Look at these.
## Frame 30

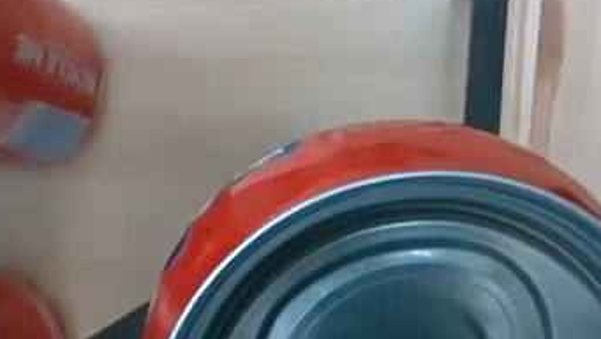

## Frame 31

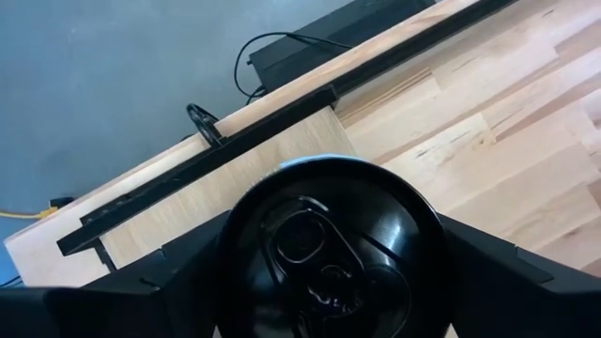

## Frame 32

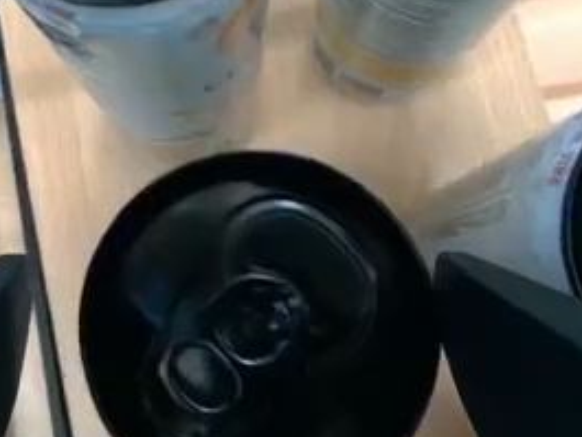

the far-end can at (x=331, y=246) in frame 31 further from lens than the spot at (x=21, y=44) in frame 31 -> No
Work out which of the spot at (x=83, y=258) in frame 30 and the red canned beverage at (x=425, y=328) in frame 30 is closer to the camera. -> The red canned beverage at (x=425, y=328) in frame 30 is closest.
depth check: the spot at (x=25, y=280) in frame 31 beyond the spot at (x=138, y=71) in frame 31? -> No
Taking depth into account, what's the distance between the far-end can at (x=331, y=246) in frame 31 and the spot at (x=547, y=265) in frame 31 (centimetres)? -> Somewhere around 5.0cm.
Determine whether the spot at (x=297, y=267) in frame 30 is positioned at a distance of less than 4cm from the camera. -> No
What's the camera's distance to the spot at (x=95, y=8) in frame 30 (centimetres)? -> It's roughly 22.2cm from the lens.
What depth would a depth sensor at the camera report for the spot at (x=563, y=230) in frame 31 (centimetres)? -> Maybe 36.4cm.
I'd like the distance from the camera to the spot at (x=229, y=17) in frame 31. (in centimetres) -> Around 125.4cm.
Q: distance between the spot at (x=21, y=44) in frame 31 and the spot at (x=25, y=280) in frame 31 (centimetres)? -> About 138.6cm apart.
